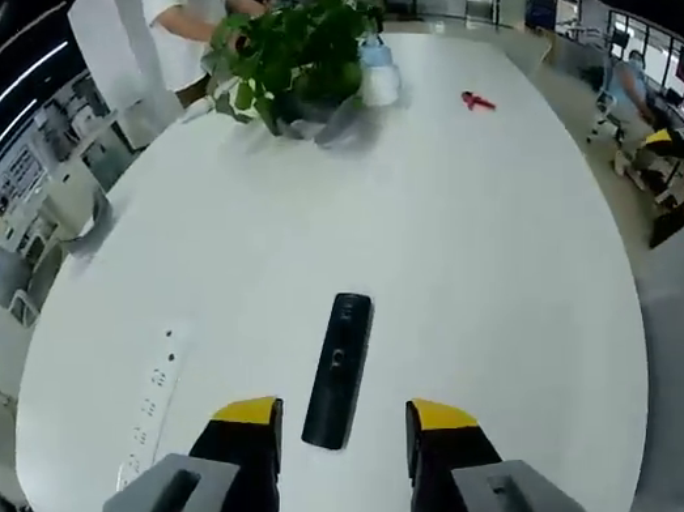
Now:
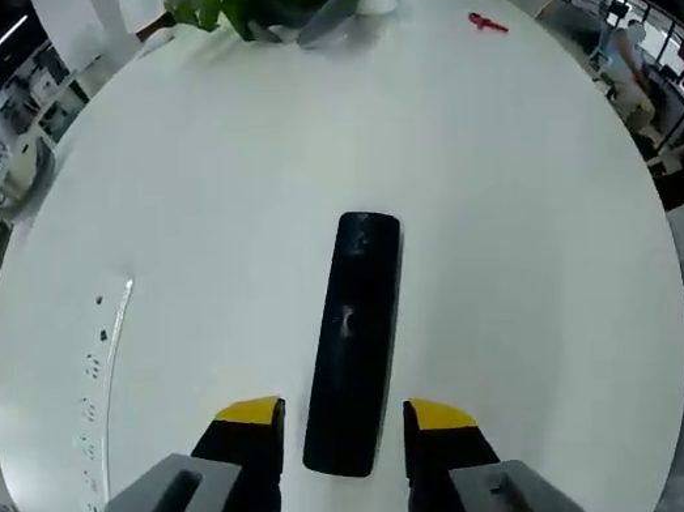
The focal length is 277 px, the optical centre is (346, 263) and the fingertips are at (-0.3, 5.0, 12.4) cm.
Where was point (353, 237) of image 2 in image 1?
[342, 308]
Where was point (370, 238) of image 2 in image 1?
[354, 310]
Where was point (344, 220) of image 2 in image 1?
[338, 297]
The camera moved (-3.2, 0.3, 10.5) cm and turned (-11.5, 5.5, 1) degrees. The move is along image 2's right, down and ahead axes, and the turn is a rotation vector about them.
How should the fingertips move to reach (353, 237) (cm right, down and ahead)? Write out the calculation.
Match in image 1: (342, 308)
Lens distortion: small
Without the rotation = (342, 308) rotated by (11.5, -5.5, -1) degrees = (316, 252)
Parallax in x = 316 - 353 = -37 px
Pixels from centre = 316 - 346 = -30 px
Depth = (focal length * move right - pixels from centre * move ahead) / parallax = (277 * (-3.2) - (-30) * 10.5) / (-37) = (-886.4 - (-315)) / (-37) = -571.4 / (-37) = 15.4 cm
Right of the camera = (x - centre x) * depth / focal length = (353 - 346) * 15.4 / 277 = 0.4 cm
Down from the camera = (y - centre y) * depth / focal length = (237 - 263) * 15.4 / 277 = -1.4 cm
Offset = (right, down, depth) - fingertips = (0.4, -1.4, 15.4) - (-0.3, 5.0, 12.4) = (0.7, -6.4, 3.0) cm
Is that point where the fingertips would close? no
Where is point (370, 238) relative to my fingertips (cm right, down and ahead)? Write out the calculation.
Match in image 1: (354, 310)
Lens distortion: small
Without the rotation = (354, 310) rotated by (11.5, -5.5, -1) degrees = (328, 254)
Parallax in x = 328 - 370 = -42 px
Pixels from centre = 328 - 346 = -18 px
Depth = (focal length * move right - pixels from centre * move ahead) / parallax = (277 * (-3.2) - (-18) * 10.5) / (-42) = (-886.4 - (-189)) / (-42) = -697.4 / (-42) = 16.6 cm
Right of the camera = (x - centre x) * depth / focal length = (370 - 346) * 16.6 / 277 = 1.4 cm
Down from the camera = (y - centre y) * depth / focal length = (238 - 263) * 16.6 / 277 = -1.5 cm
Offset = (right, down, depth) - fingertips = (1.4, -1.5, 16.6) - (-0.3, 5.0, 12.4) = (1.7, -6.5, 4.2) cm
Is that point where the fingertips would close? no
